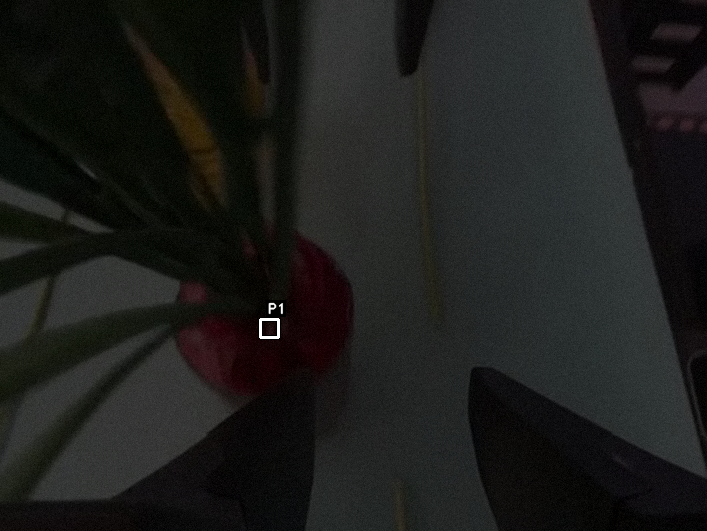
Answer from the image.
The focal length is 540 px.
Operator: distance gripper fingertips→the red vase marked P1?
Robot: About 4.7cm
